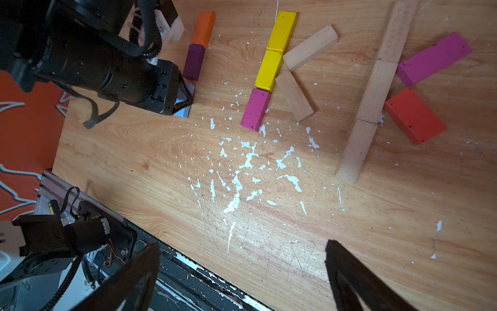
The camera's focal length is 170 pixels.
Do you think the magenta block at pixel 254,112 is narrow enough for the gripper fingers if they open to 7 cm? Yep
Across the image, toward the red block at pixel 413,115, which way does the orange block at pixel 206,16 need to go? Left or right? Right
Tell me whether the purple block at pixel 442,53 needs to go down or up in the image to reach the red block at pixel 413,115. Down
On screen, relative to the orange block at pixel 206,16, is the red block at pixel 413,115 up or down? Down
